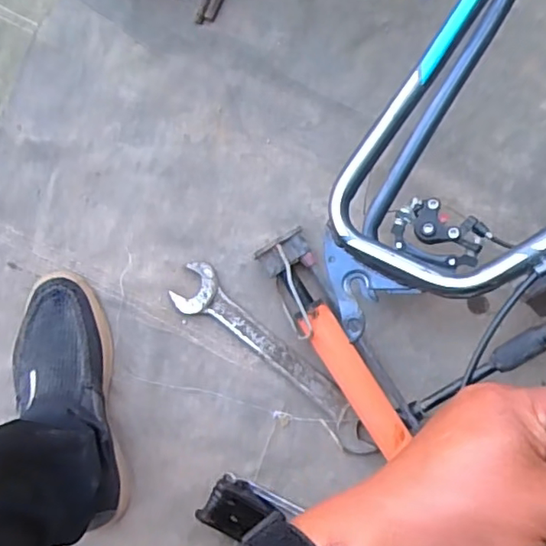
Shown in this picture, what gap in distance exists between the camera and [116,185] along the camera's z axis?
2.056 ft

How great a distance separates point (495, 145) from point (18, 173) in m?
0.510

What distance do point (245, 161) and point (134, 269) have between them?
0.168 meters

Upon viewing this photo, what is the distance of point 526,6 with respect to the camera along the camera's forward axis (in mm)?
585

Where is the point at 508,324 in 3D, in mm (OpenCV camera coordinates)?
(245, 54, 598)

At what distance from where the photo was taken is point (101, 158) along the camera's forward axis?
24.74 inches

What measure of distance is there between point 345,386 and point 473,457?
0.331 meters

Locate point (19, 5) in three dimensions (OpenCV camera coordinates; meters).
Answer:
(-0.276, -0.291, 0.623)

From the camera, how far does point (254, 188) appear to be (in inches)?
24.31

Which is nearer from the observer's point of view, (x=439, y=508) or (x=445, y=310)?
(x=439, y=508)

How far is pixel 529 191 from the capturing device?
0.590 metres

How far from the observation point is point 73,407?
1.776 ft

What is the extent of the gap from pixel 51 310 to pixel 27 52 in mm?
281

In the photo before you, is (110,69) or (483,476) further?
(110,69)

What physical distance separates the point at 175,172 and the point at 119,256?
0.111 metres

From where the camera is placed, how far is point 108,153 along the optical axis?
2.059 feet

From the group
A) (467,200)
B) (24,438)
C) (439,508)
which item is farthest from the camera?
(467,200)

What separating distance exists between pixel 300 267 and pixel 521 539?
1.253 ft

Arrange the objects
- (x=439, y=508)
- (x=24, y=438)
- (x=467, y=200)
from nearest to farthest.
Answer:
(x=439, y=508)
(x=24, y=438)
(x=467, y=200)

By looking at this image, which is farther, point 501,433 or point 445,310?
point 445,310

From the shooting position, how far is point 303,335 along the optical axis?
0.593 metres

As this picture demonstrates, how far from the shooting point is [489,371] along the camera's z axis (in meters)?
0.550

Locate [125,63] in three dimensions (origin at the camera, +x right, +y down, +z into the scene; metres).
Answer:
(-0.159, -0.226, 0.618)
